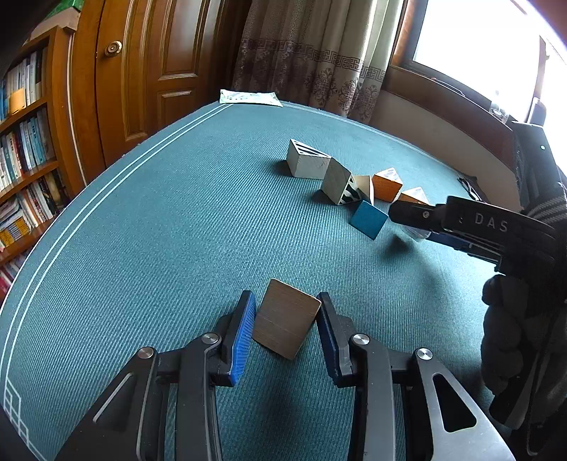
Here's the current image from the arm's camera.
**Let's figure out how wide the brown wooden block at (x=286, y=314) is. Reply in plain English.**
My estimate is 0.028 meters.

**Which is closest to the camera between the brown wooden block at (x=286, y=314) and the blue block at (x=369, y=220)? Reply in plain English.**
I'd say the brown wooden block.

